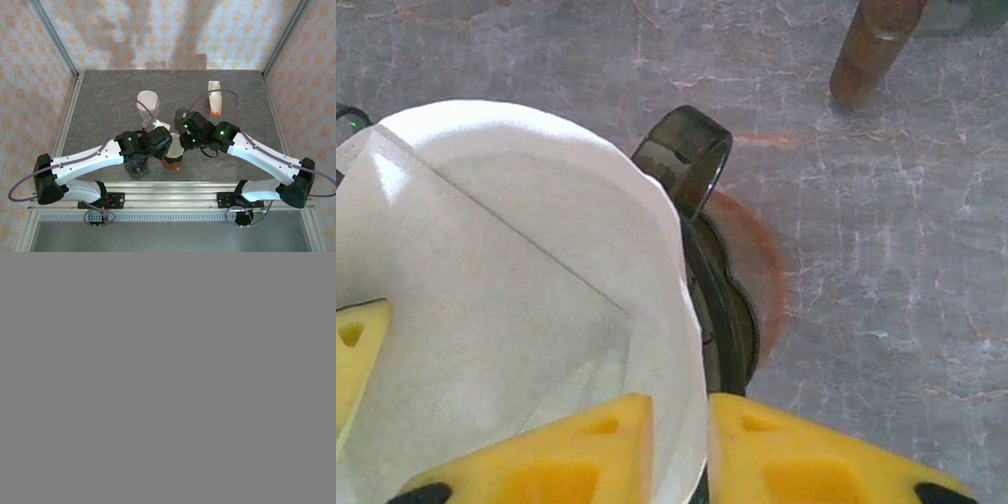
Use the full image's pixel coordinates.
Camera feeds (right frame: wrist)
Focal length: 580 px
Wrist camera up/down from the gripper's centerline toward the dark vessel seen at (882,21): Up.
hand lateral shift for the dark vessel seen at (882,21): Right: 0.063 m.
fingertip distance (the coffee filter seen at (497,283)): 0.078 m.
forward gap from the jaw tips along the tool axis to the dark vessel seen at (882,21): 0.118 m.
